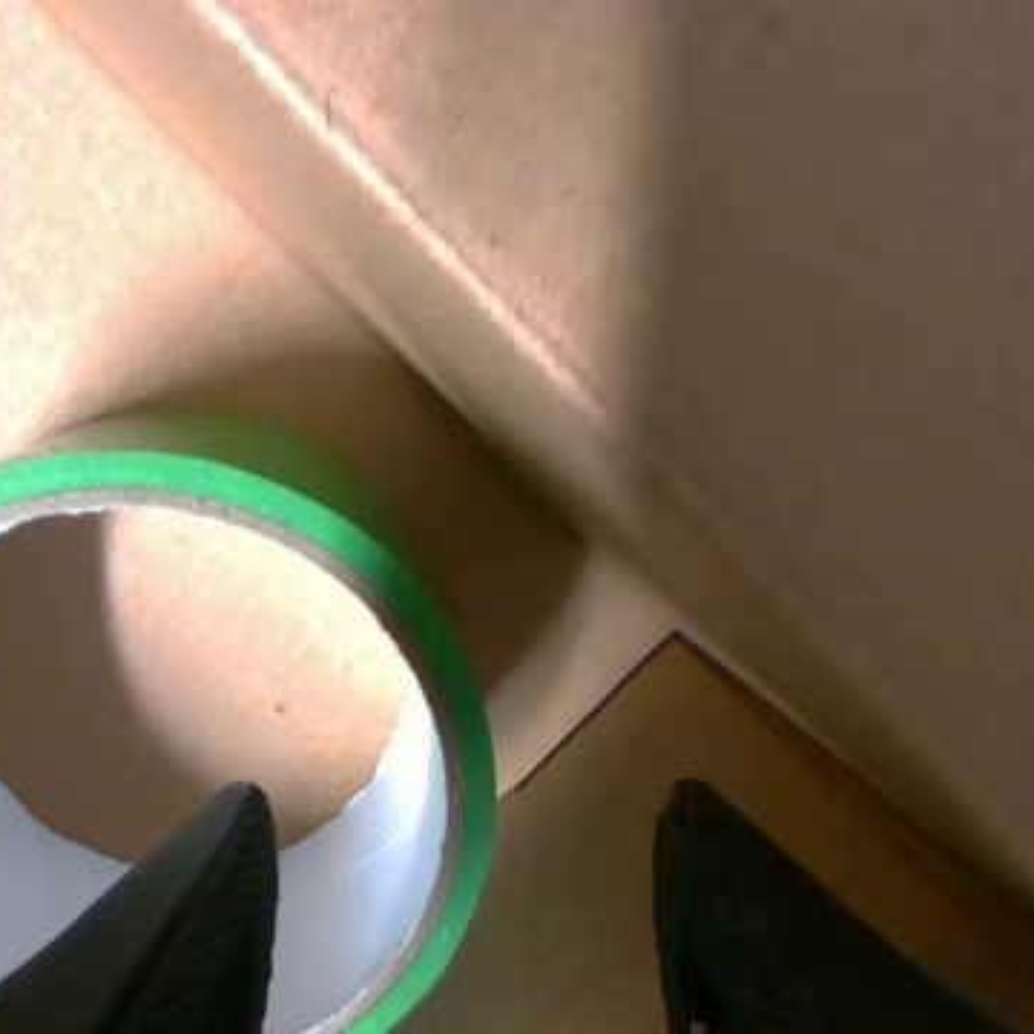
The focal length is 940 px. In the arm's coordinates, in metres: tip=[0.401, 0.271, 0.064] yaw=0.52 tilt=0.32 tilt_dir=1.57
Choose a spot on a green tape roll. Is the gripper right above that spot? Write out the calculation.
Green tape roll: at (285, 506)
Spot straight below the gripper: (440, 797)
Error right in the picture ≈ -0.016 m
Error up in the picture ≈ 0.034 m
Picture right, in the arm's axes = (cos(yaw), sin(yaw)) = (cos(0.52), sin(0.52)) = (0.868, 0.497)
Picture up, in the arm's axes = (-sin(yaw), cos(yaw)) = (-0.497, 0.868)
Move = error right × picture right + error up × picture up = -0.016 × (0.868, 0.497) + 0.034 × (-0.497, 0.868) = (-0.031, 0.022) m
New position = tip + move = (0.401, 0.271) + (-0.031, 0.022) = (0.370, 0.293) m
Distance to move = √((-0.031)² + 0.022²) = 0.038 m
Lined up (within 0.02 m)? 0.038 ≥ 0.02, so no
